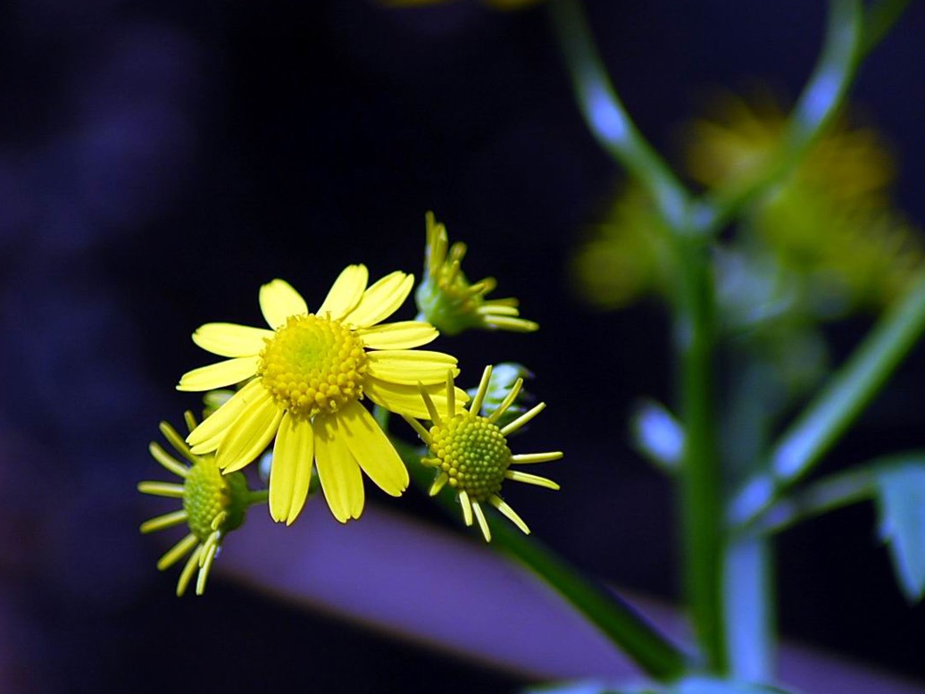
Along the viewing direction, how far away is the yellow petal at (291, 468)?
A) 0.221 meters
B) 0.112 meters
B)
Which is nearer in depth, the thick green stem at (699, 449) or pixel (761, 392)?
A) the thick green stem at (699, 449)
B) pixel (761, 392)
A)
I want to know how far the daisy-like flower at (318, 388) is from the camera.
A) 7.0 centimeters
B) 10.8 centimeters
B)
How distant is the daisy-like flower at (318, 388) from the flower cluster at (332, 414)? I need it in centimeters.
0.4 centimeters
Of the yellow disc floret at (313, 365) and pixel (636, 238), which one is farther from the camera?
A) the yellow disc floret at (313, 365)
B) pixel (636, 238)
B)
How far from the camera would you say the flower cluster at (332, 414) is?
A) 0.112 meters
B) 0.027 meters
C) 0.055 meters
A)
